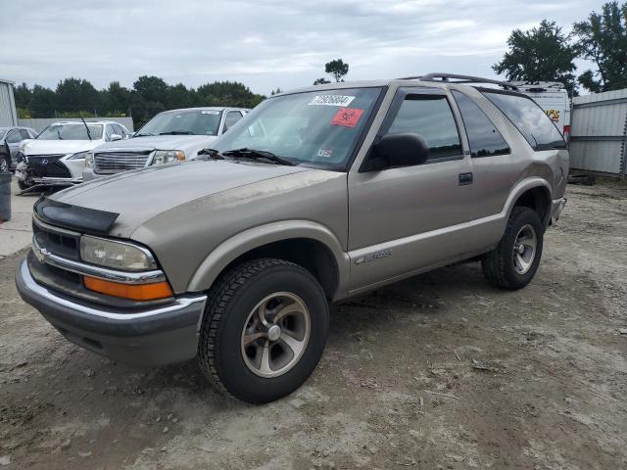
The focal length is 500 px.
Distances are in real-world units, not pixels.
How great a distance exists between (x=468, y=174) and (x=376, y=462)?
2.32 metres

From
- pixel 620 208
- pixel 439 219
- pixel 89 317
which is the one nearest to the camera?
pixel 89 317

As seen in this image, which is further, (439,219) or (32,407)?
(439,219)

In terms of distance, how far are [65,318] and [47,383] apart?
1.01m

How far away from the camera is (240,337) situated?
263 cm

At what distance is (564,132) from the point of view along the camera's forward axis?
13539 mm

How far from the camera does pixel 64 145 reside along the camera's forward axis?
11.5 m

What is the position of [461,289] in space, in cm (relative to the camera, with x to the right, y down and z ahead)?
(144, 53, 487)

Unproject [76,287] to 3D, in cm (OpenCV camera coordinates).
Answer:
(-121, 27, 256)

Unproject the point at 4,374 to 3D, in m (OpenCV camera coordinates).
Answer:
(-2.04, 0.92, 3.32)

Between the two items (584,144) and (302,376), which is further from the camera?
(584,144)

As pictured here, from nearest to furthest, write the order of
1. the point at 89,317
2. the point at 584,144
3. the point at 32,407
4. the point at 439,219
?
the point at 89,317 < the point at 32,407 < the point at 439,219 < the point at 584,144

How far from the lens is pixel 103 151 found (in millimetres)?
7977

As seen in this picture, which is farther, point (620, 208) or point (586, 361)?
point (620, 208)

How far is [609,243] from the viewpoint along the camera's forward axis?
670 cm

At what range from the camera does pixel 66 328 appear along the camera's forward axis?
2572 mm

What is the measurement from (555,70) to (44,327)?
176 ft

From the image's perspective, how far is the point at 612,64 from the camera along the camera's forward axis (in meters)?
46.3

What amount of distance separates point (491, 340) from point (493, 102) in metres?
2.11

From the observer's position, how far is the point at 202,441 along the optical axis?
2.59 m

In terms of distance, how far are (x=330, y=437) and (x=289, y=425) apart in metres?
0.24

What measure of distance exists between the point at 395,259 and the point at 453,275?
208 centimetres

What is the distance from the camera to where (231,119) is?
902 cm
